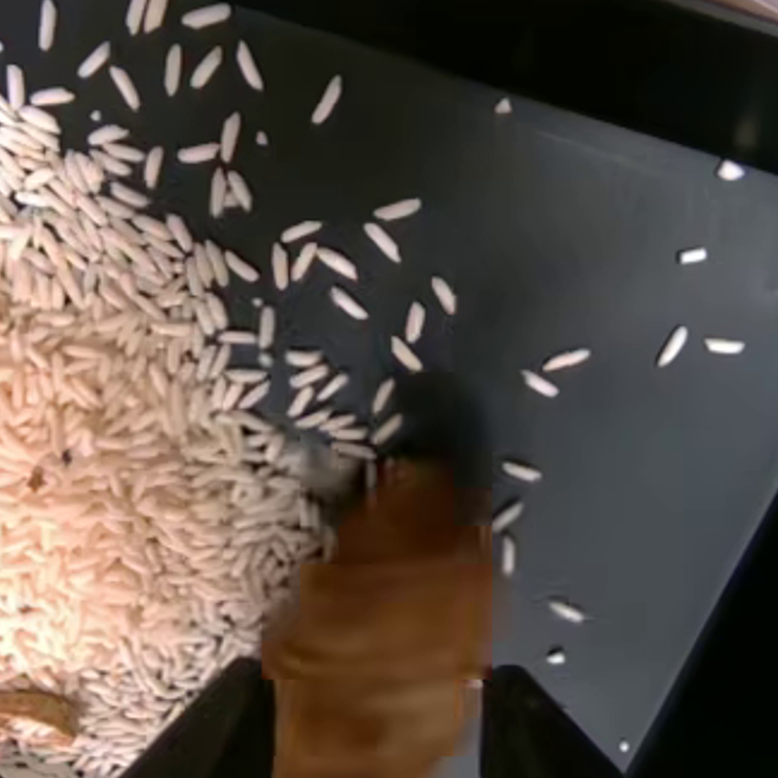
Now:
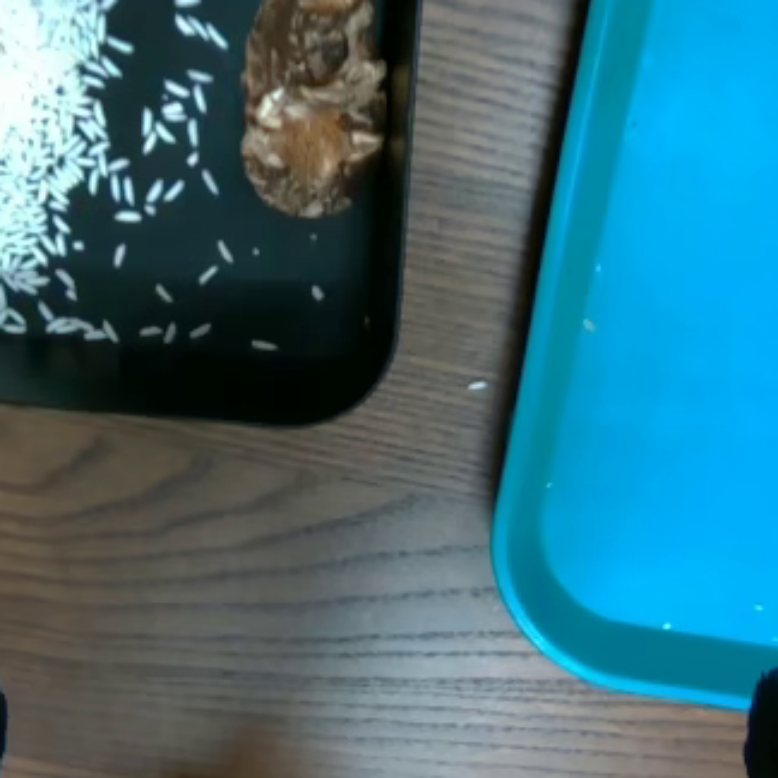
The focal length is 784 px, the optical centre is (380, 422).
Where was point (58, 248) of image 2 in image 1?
hidden
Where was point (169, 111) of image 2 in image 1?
hidden
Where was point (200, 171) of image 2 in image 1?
hidden
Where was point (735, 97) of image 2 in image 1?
out of view
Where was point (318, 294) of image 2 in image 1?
out of view
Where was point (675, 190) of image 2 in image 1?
out of view
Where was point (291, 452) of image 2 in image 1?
out of view
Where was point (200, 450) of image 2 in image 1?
out of view
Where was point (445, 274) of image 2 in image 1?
out of view
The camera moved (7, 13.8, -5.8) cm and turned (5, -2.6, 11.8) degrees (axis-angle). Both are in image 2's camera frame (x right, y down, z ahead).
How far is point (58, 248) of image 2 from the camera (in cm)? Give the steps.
Match in image 1: hidden, so can't triangulate
Estimated depth ~ 21.1 cm
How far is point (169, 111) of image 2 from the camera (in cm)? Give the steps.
Match in image 1: hidden, so can't triangulate
Estimated depth ~ 20.0 cm
